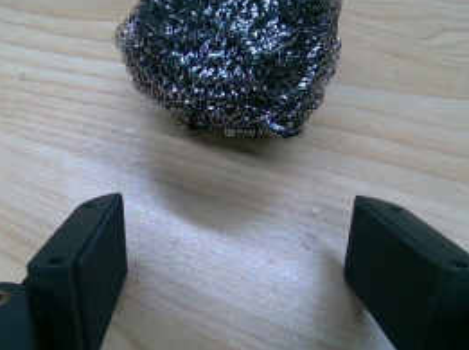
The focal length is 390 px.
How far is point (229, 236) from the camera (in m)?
0.112
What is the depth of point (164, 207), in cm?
11.7
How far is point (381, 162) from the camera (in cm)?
12.5
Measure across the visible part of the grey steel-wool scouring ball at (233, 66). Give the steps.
Real size ≈ 4.4 cm
Opposite edges: (128, 66), (335, 66)
Size in pixels = 335 - 128 = 207 px
